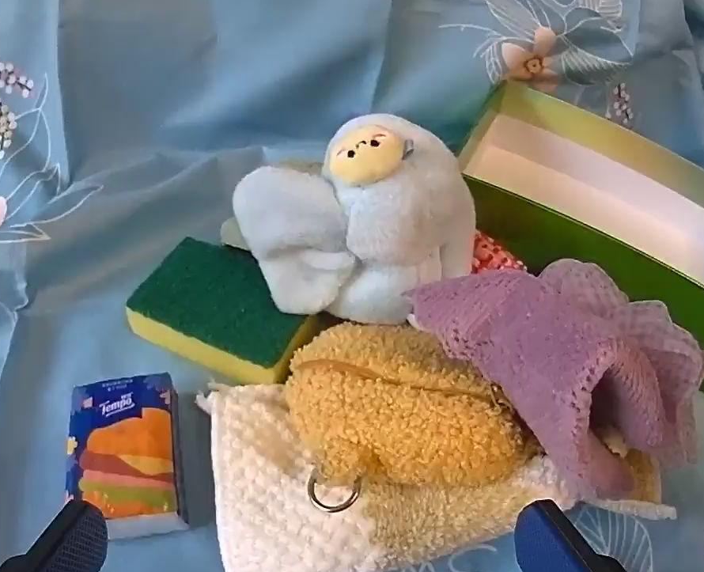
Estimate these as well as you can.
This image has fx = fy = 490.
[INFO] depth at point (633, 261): 0.24 m
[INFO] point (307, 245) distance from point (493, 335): 0.09 m
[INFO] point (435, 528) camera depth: 0.15 m
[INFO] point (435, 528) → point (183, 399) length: 0.14 m
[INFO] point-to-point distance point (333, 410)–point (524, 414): 0.07 m
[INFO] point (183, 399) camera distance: 0.23 m
